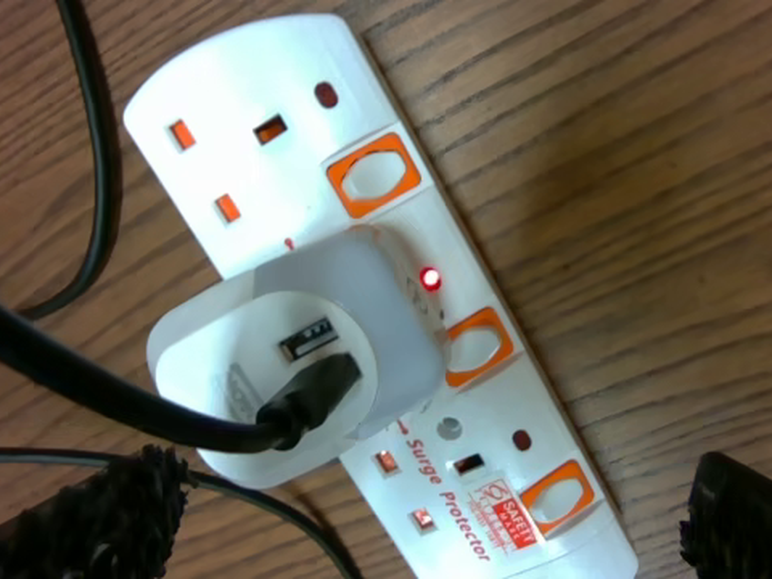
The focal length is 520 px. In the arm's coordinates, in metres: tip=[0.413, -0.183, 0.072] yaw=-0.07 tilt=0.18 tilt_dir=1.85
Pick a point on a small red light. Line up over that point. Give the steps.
Small red light: pixel (430, 274)
Spot straight below the gripper: (453, 361)
Offset right in the image ≈ -0.007 m
Offset up in the image ≈ 0.025 m
Image right, in the arm's axes = (cos(yaw), sin(yaw)) = (cos(-0.07), sin(-0.07)) = (0.998, -0.070)
Image up, in the arm's axes = (-sin(yaw), cos(yaw)) = (0.070, 0.998)
Move = offset right · image right + offset up · image up = -0.007 · (0.998, -0.070) + 0.025 · (0.070, 0.998) = (-0.005, 0.025) m
New position = tip + move = (0.413, -0.183) + (-0.005, 0.025) = (0.408, -0.158) m
Length of the move = √((-0.005)² + 0.025²) = 0.025 m
Lined up to begin with (within 0.02 m)? 0.025 ≥ 0.02, so no
